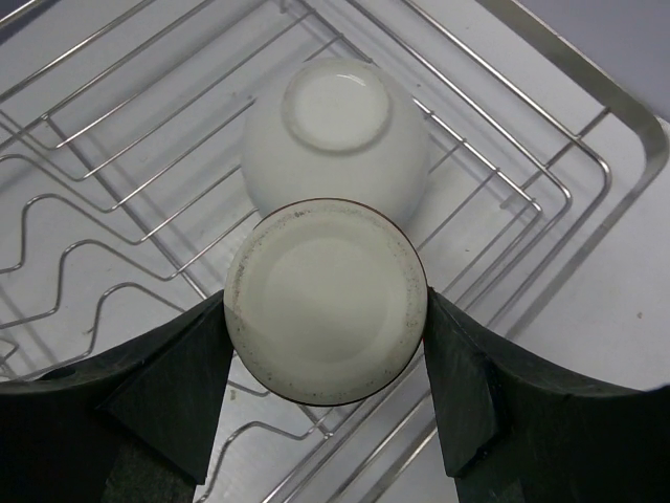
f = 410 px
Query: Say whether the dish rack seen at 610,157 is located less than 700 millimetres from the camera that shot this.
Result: yes
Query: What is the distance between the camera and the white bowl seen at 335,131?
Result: ~20.1 centimetres
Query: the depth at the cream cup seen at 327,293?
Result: ~12.2 centimetres
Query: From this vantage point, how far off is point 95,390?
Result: ~6.5 centimetres
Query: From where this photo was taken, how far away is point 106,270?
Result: ~26.8 centimetres
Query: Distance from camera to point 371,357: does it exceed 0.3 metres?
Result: no
